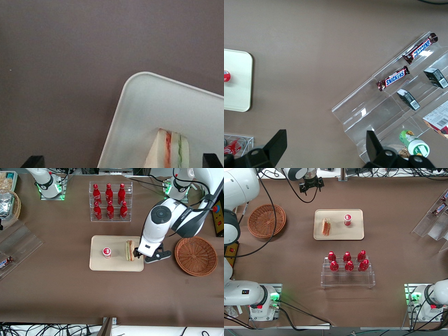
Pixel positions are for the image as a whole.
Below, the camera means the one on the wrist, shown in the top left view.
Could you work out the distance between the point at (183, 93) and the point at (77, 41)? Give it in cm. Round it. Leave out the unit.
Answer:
18
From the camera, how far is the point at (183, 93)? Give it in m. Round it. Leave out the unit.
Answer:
0.39
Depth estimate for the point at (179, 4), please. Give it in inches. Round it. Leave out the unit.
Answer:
15
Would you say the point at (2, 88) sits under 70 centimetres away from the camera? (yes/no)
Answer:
yes
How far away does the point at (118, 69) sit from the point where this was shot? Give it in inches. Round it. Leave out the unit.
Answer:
16
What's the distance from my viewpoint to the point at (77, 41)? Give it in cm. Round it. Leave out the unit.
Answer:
41
